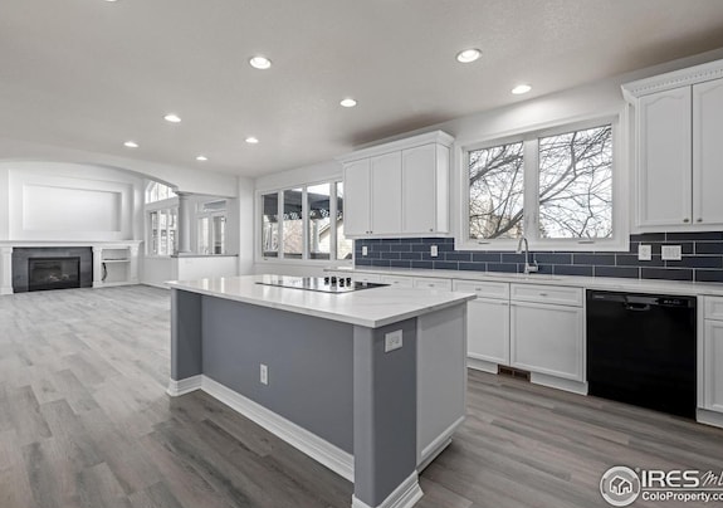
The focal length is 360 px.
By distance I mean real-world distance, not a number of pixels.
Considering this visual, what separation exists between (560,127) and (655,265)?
1.45 meters

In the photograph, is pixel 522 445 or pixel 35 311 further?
pixel 35 311

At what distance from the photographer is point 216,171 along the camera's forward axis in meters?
7.00

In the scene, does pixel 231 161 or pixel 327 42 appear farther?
pixel 231 161

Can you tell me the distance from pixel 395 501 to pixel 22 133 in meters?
5.83

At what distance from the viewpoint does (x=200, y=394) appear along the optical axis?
9.03 ft

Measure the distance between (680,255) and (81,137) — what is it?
6.51 m

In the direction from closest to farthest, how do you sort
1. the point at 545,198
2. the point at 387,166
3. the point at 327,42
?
the point at 327,42, the point at 545,198, the point at 387,166

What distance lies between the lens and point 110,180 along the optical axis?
9.57m

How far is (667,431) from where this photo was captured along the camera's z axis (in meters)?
2.26

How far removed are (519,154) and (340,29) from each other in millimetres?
2259

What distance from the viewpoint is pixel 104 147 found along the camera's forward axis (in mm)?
5128

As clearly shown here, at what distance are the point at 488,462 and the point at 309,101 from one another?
130 inches

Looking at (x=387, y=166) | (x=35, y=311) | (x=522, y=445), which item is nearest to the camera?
(x=522, y=445)

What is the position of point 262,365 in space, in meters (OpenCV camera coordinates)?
(-0.65, 0.73, 2.33)

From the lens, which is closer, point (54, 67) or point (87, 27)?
point (87, 27)

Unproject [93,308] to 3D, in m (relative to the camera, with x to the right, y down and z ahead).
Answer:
(-4.71, 0.96, 6.24)

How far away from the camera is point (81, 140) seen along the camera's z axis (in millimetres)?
4747

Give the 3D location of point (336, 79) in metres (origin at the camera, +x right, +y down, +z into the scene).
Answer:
(-0.22, -1.48, 3.11)

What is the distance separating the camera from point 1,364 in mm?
3346

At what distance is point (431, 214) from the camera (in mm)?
3942

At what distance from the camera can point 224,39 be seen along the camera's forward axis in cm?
247

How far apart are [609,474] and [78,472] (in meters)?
2.67
